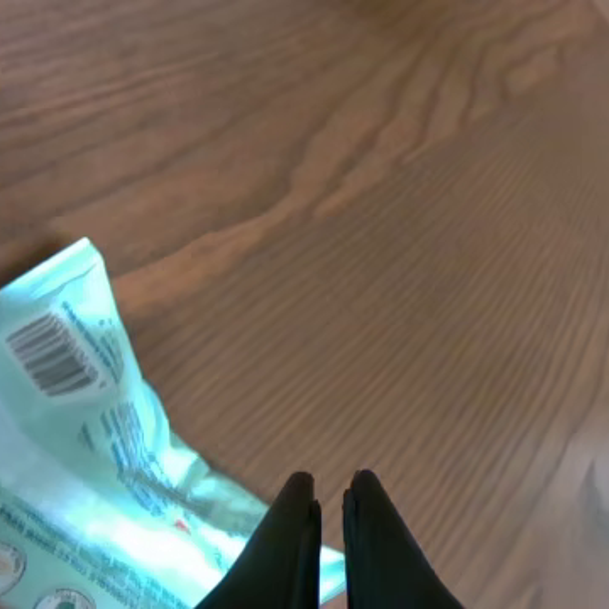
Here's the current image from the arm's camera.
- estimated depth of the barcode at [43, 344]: 13.8 cm
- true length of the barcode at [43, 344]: 2.0 cm
